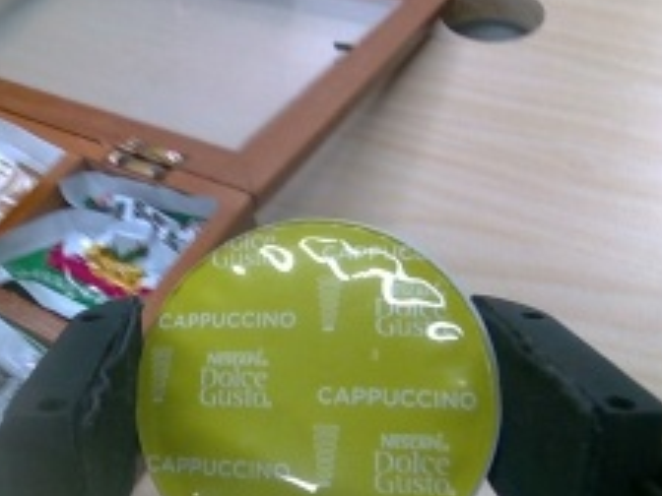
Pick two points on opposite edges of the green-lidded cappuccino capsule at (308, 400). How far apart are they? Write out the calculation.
Actual size ≈ 4.8 cm
Edge pixels: (140, 400), (497, 400)
Size in pixels = 497 − 140 = 357 px
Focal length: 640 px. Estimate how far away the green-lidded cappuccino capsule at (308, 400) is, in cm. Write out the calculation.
Depth = focal length × actual size / size in pixels = 640 × 4.8 / 357 = 8.6 cm
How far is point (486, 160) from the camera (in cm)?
26.3
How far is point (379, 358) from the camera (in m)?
0.085
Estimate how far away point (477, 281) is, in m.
0.229
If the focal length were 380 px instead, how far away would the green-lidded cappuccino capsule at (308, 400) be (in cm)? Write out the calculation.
Depth = focal length × actual size / size in pixels = 380 × 4.8 / 357 = 5.1 cm
